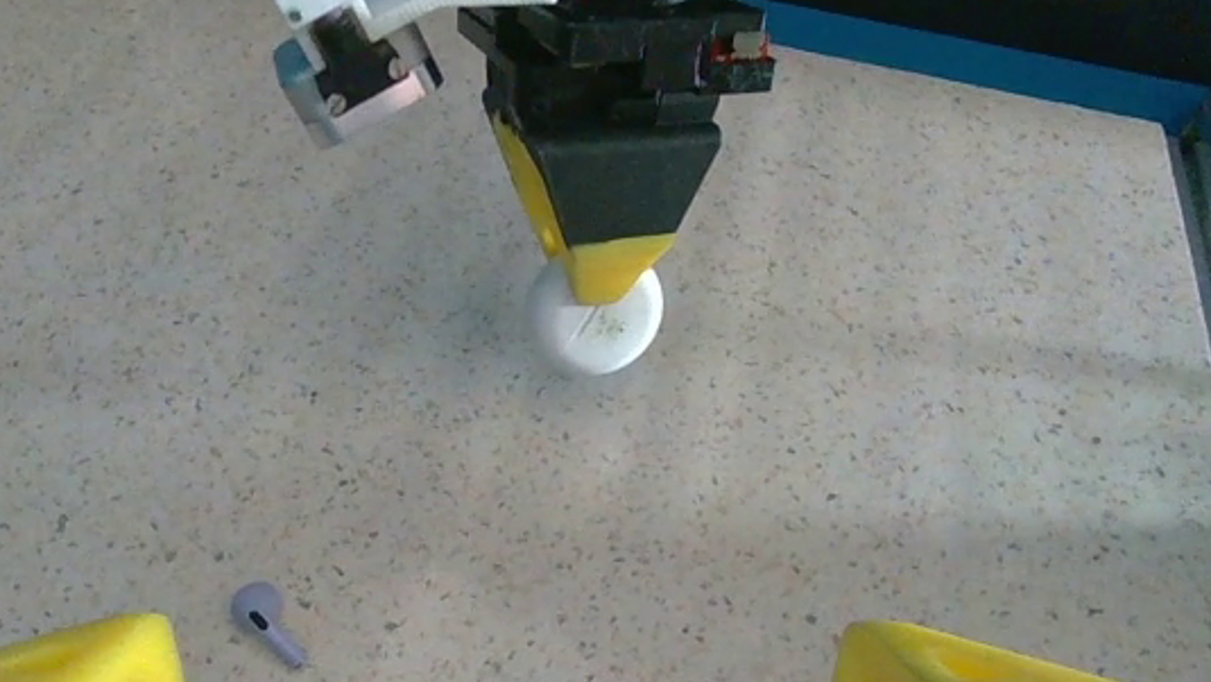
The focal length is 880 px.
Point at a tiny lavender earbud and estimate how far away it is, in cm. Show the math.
Position in the image: (259, 601)
Edges: (239, 589), (305, 654)
Apparent size = sqrt((305 - 239)^2 + (654 - 589)^2) = 93 px
Real size: about 3.1 cm
Distance from the camera = focal length * real size / apparent size = 880 * 3.1 / 93 = 29.3 cm
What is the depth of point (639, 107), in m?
0.257
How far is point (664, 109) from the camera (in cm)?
26.0
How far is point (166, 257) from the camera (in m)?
0.403
